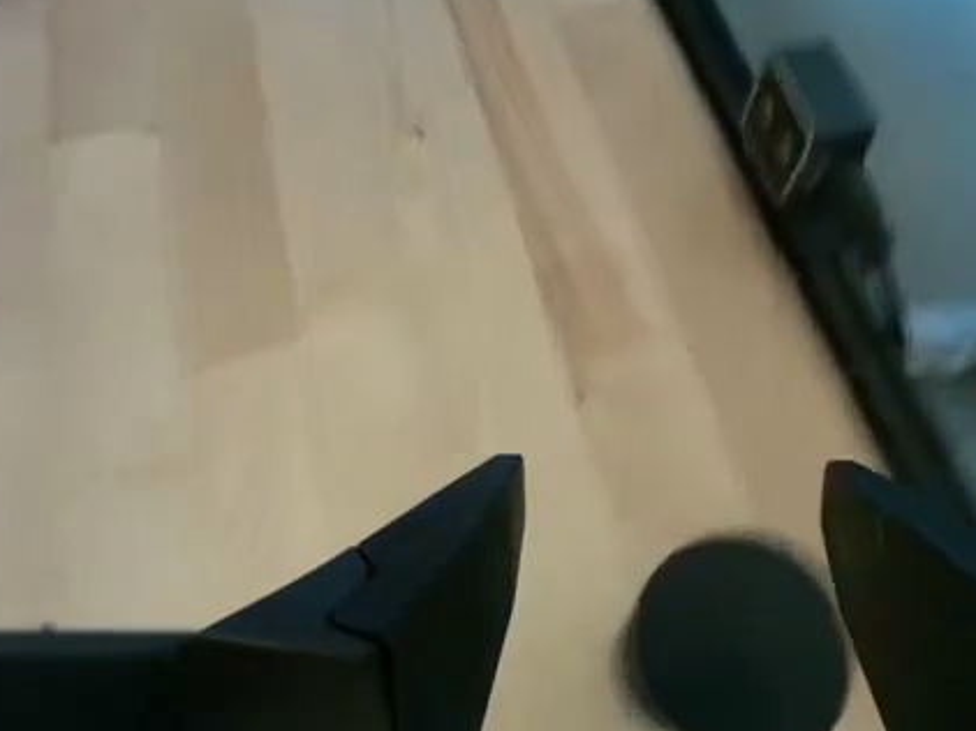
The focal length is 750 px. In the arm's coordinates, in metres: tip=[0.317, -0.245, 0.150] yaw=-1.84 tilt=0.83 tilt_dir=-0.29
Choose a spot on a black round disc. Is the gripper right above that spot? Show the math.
Black round disc: at (734, 644)
Going straight down, the gripper lands at: (644, 570)
Gap right in the picture ≈ 0.019 m
Gap up in the picture ≈ -0.015 m
Picture right, in the arm's axes = (cos(yaw), sin(yaw)) = (cos(-1.84), sin(-1.84)) = (-0.266, -0.964)
Picture up, in the arm's axes = (-sin(yaw), cos(yaw)) = (0.964, -0.266)
Move = gap right × picture right + gap up × picture up = 0.019 × (-0.266, -0.964) + (-0.015) × (0.964, -0.266) = (-0.020, -0.014) m
New position = tip + move = (0.317, -0.245) + (-0.020, -0.014) = (0.297, -0.259) m
Distance to move = √((-0.020)² + (-0.014)²) = 0.024 m
Lined up (within 0.02 m)? 0.024 ≥ 0.02, so no
